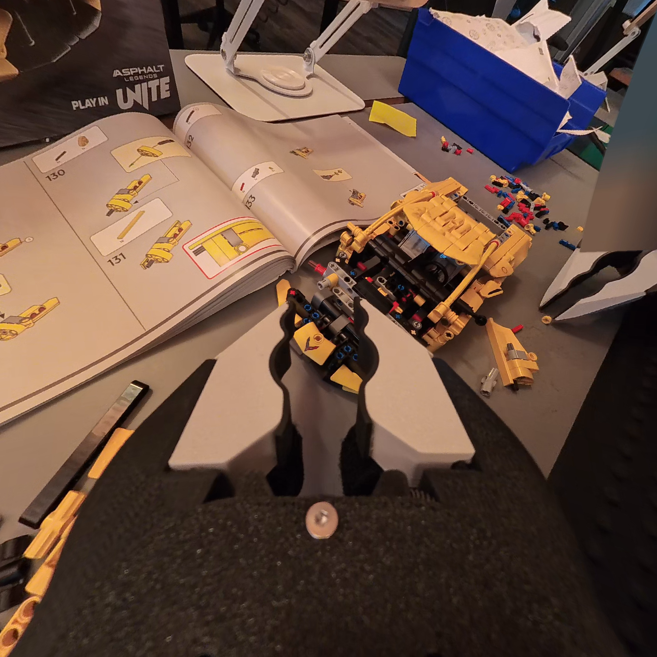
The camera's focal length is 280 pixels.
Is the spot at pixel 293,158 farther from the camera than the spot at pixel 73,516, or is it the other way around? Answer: The spot at pixel 293,158.
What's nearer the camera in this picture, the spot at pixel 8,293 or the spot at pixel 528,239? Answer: The spot at pixel 8,293.
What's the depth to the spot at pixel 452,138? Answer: 46.8 centimeters.
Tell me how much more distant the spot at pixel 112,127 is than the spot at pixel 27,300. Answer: 5.6 centimeters.
